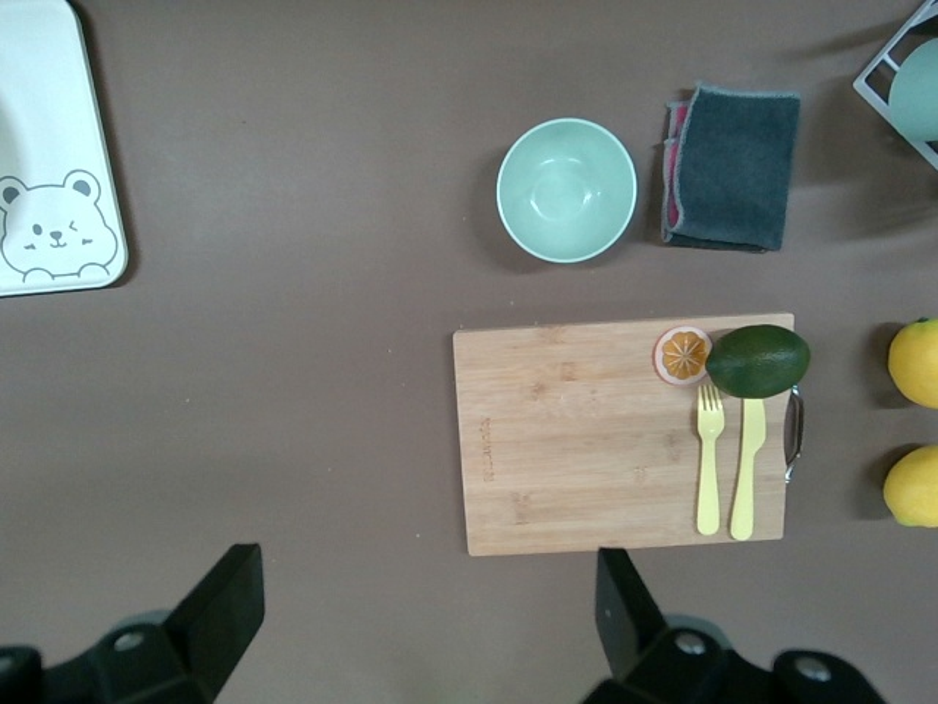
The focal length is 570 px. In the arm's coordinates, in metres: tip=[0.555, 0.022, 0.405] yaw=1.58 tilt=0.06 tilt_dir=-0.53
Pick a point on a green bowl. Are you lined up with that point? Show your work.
Green bowl: pixel (564, 194)
Spot straight below the gripper: (469, 348)
Offset right in the image: about 0.090 m
Offset up in the image: about 0.144 m
Image right, in the arm's axes = (cos(yaw), sin(yaw)) = (cos(1.58), sin(1.58)) = (-0.009, 1.000)
Image up, in the arm's axes = (-sin(yaw), cos(yaw)) = (-1.000, -0.009)
Move = offset right * image right + offset up * image up = 0.090 * (-0.009, 1.000) + 0.144 * (-1.000, -0.009) = (-0.145, 0.089) m
New position = tip + move = (0.555, 0.022) + (-0.145, 0.089) = (0.410, 0.111) m
Distance to move = sqrt((-0.145)^2 + 0.089^2) = 0.170 m
Lined up (within 0.02 m)? 0.170 >= 0.02, so no
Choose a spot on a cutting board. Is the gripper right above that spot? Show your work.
Cutting board: pixel (581, 446)
Spot straight below the gripper: (469, 348)
Offset right in the image: about 0.110 m
Offset up in the image: about -0.101 m
Image right, in the arm's axes = (cos(yaw), sin(yaw)) = (cos(1.58), sin(1.58)) = (-0.009, 1.000)
Image up, in the arm's axes = (-sin(yaw), cos(yaw)) = (-1.000, -0.009)
Move = offset right * image right + offset up * image up = 0.110 * (-0.009, 1.000) + (-0.101) * (-1.000, -0.009) = (0.100, 0.111) m
New position = tip + move = (0.555, 0.022) + (0.100, 0.111) = (0.655, 0.133) m
Distance to move = sqrt(0.100^2 + 0.111^2) = 0.149 m
Lined up (within 0.02 m)? 0.149 >= 0.02, so no
